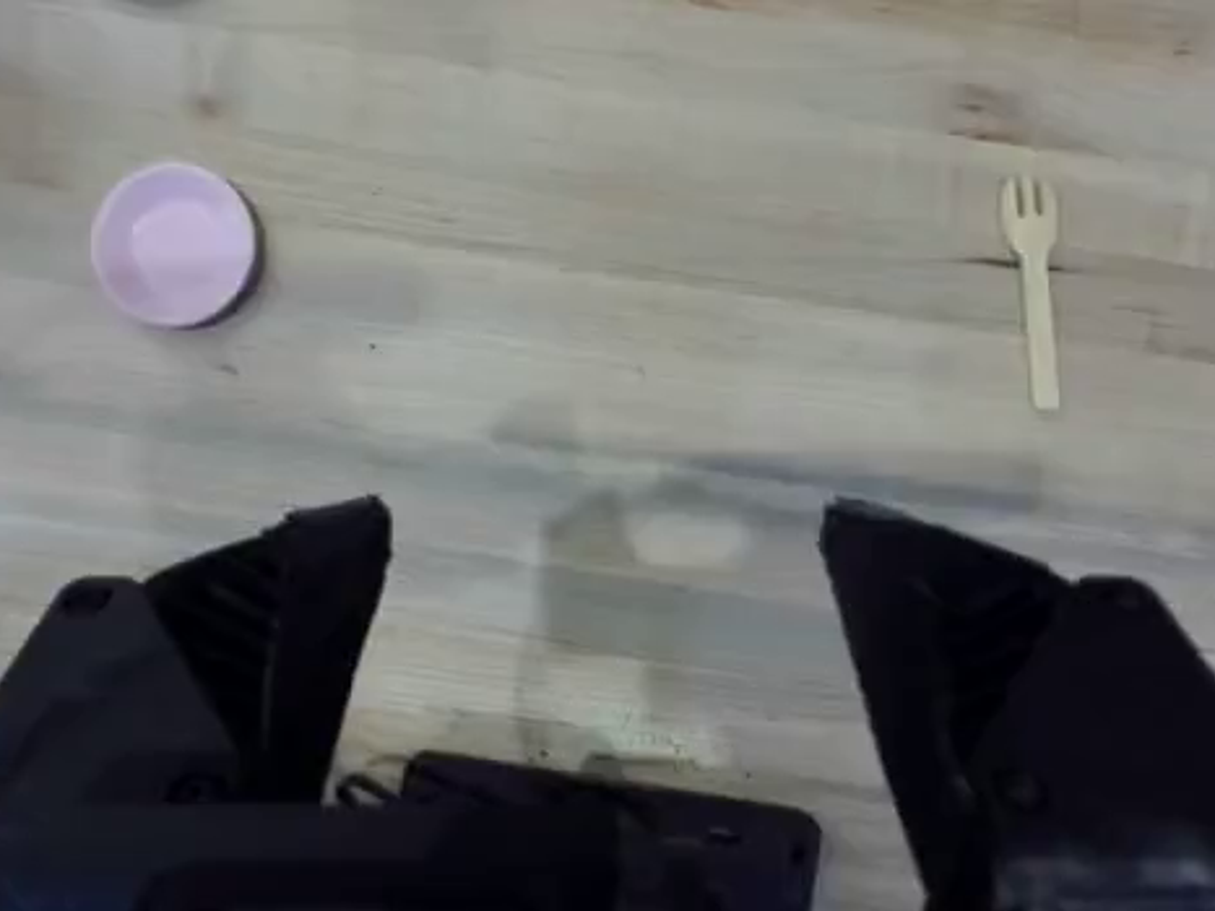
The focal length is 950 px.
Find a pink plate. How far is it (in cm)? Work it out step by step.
Location: (178, 243)
Edges: (92, 245), (258, 245)
Size in pixels = 258 − 92 = 166 px
Real size ≈ 8.1 cm
Depth = focal length × real size ÷ size in pixels = 950 × 8.1 ÷ 166 = 46.4 cm
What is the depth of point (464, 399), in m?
0.467
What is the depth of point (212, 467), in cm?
47.0
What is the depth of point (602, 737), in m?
0.465
